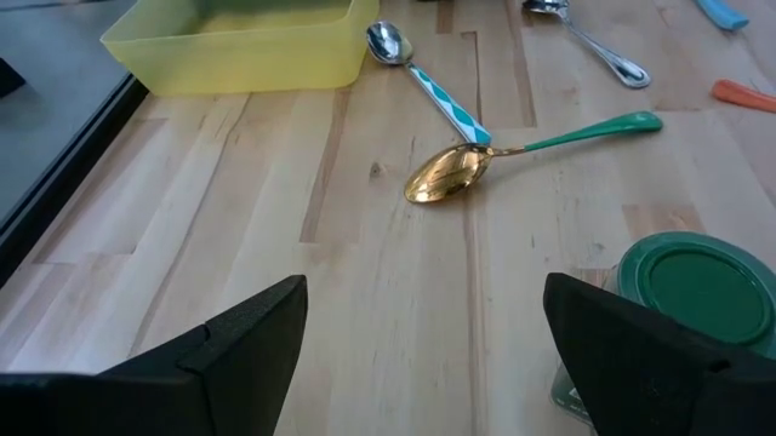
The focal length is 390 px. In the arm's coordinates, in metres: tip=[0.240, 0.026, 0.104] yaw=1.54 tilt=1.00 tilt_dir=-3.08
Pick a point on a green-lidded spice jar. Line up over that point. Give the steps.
Green-lidded spice jar: pixel (685, 274)
Spot straight below the gripper: (446, 395)
Gap right in the image ≈ 0.077 m
Gap up in the image ≈ 0.007 m
Image right, in the arm's axes = (cos(yaw), sin(yaw)) = (cos(1.54), sin(1.54)) = (0.031, 1.000)
Image up, in the arm's axes = (-sin(yaw), cos(yaw)) = (-1.000, 0.031)
Move = gap right × image right + gap up × image up = 0.077 × (0.031, 1.000) + 0.007 × (-1.000, 0.031) = (-0.005, 0.077) m
Goal = tip + move = (0.240, 0.026) + (-0.005, 0.077) = (0.235, 0.103) m
Length of the move = √((-0.005)² + 0.077²) = 0.077 m
Lined up to begin with (within 0.02 m)? 0.077 ≥ 0.02, so no
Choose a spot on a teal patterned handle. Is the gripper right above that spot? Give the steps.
Teal patterned handle: pixel (473, 131)
Spot straight below the gripper: (446, 395)
Gap right in the image ≈ 0.038 m
Gap up in the image ≈ 0.188 m
Image right, in the arm's axes = (cos(yaw), sin(yaw)) = (cos(1.54), sin(1.54)) = (0.031, 1.000)
Image up, in the arm's axes = (-sin(yaw), cos(yaw)) = (-1.000, 0.031)
Move = gap right × image right + gap up × image up = 0.038 × (0.031, 1.000) + 0.188 × (-1.000, 0.031) = (-0.187, 0.044) m
Goal = tip + move = (0.240, 0.026) + (-0.187, 0.044) = (0.053, 0.070) m
Length of the move = √((-0.187)² + 0.044²) = 0.192 m
Lined up (within 0.02 m)? 0.192 ≥ 0.02, so no
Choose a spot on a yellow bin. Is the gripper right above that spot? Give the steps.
Yellow bin: pixel (195, 46)
Spot straight below the gripper: (446, 395)
Gap right in the image ≈ -0.201 m
Gap up in the image ≈ 0.297 m
Image right, in the arm's axes = (cos(yaw), sin(yaw)) = (cos(1.54), sin(1.54)) = (0.031, 1.000)
Image up, in the arm's axes = (-sin(yaw), cos(yaw)) = (-1.000, 0.031)
Move = gap right × image right + gap up × image up = -0.201 × (0.031, 1.000) + 0.297 × (-1.000, 0.031) = (-0.303, -0.192) m
Goal = tip + move = (0.240, 0.026) + (-0.303, -0.192) = (-0.063, -0.166) m
Length of the move = √((-0.303)² + (-0.192)²) = 0.359 m
Lined up (within 0.02 m)? 0.359 ≥ 0.02, so no
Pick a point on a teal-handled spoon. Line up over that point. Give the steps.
Teal-handled spoon: pixel (449, 173)
Spot straight below the gripper: (446, 395)
Gap right in the image ≈ 0.016 m
Gap up in the image ≈ 0.146 m
Image right, in the arm's axes = (cos(yaw), sin(yaw)) = (cos(1.54), sin(1.54)) = (0.031, 1.000)
Image up, in the arm's axes = (-sin(yaw), cos(yaw)) = (-1.000, 0.031)
Move = gap right × image right + gap up × image up = 0.016 × (0.031, 1.000) + 0.146 × (-1.000, 0.031) = (-0.146, 0.021) m
Goal = tip + move = (0.240, 0.026) + (-0.146, 0.021) = (0.094, 0.047) m
Length of the move = √((-0.146)² + 0.021²) = 0.148 m
Lined up to begin with (within 0.02 m)? 0.148 ≥ 0.02, so no
